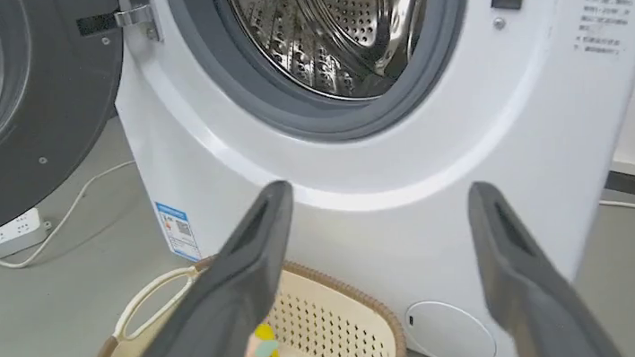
> Let me check the distance from the spot at (432, 331) to the washing machine door @ (65, 75). Report lengths in meters.
0.511 metres
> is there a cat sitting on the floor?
no, there's no cat in view.
> From the camera's point of view, is the washing machine door @ (65, 75) more than 0.2 metres away? Yes or no?
Yes
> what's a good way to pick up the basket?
lift it by its handles
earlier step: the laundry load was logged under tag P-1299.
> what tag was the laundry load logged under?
P-1299
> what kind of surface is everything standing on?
a plain grey floor
